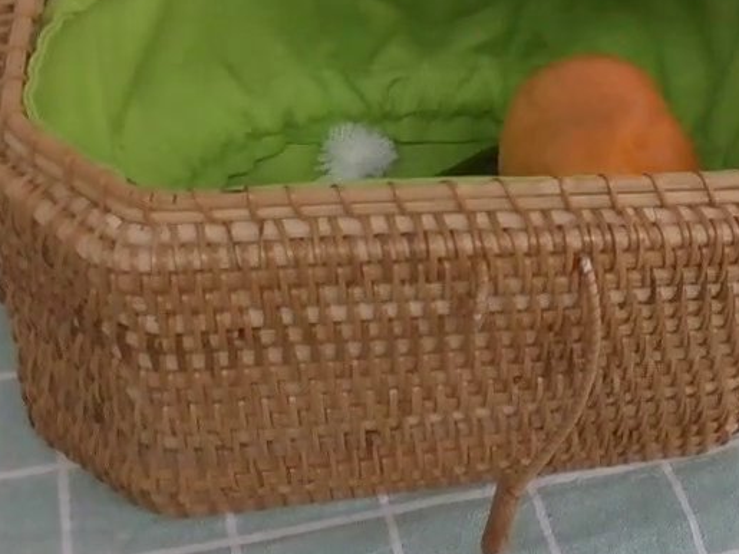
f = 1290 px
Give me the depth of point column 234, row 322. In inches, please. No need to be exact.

14in.

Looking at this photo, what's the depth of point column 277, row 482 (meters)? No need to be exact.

0.40m.

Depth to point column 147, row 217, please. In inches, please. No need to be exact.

13in.

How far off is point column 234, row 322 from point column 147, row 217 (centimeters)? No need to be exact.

4cm.

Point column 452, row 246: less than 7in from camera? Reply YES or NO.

NO.

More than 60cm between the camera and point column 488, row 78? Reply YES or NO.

NO.

